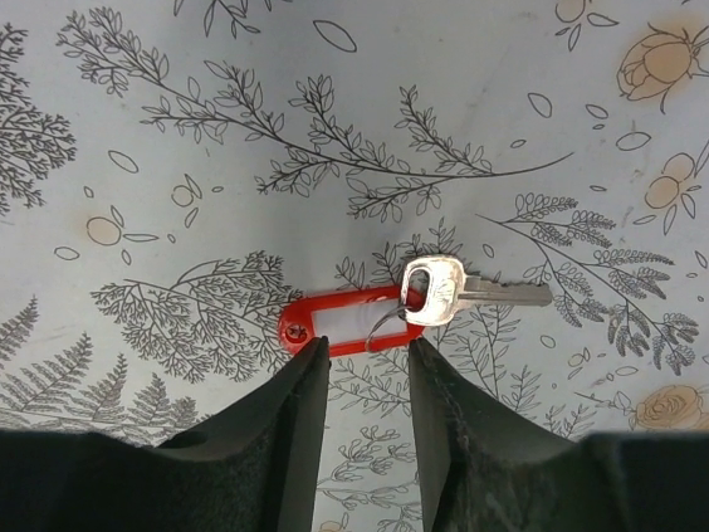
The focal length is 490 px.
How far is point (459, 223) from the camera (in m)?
0.146
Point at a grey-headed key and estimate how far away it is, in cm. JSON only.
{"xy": [455, 291], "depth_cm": 15.7}
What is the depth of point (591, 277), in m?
0.162
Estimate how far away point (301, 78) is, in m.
0.120
